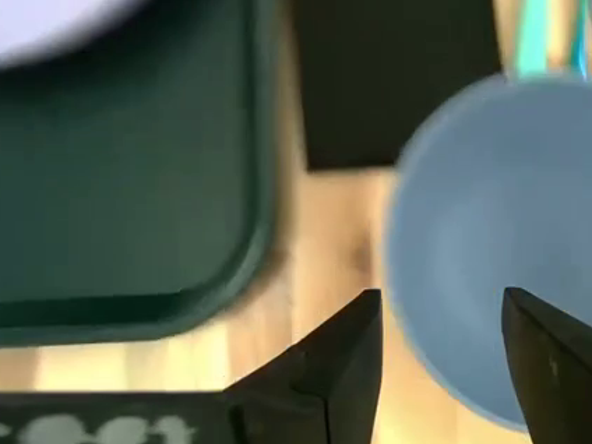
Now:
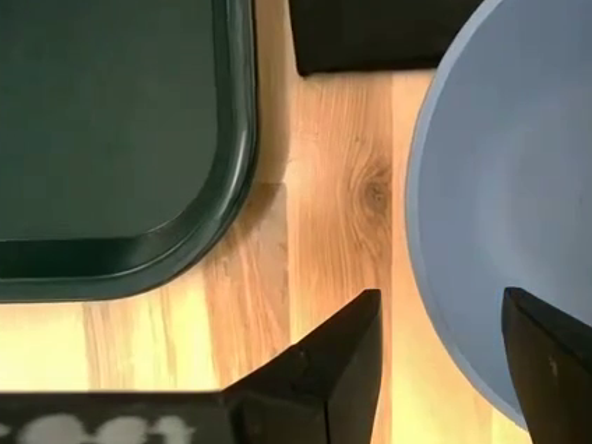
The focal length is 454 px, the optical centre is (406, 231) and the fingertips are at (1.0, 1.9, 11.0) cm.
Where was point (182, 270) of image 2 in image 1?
[217, 313]
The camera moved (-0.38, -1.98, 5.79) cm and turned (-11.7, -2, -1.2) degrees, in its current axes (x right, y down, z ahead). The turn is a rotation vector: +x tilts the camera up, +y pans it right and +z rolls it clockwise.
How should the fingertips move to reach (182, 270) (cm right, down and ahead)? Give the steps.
In image 1: (217, 313)
Lens distortion: small
With the camera's turn undone = (217, 313) rotated by (11.7, 2, 1.2) degrees = (237, 215)
Parallax in x = 237 - 182 = 55 px
Pixels from centre = 237 - 406 = -169 px
Depth = (focal length * move right - pixels from centre * move ahead) / parallax = (454 * (-0.38) - (-169) * 5.79) / 55 = (-172.52 - (-978.51)) / 55 = 805.99 / 55 = 14.7 cm
Right of the camera = (x - centre x) * depth / focal length = (182 - 406) * 14.7 / 454 = -7.3 cm
Down from the camera = (y - centre y) * depth / focal length = (270 - 231) * 14.7 / 454 = 1.3 cm
Offset = (right, down, depth) - fingertips = (-7.3, 1.3, 14.7) - (1.0, 1.9, 11.0) = (-8.3, -0.6, 3.7) cm
Would closing now pinch that exact spot? no
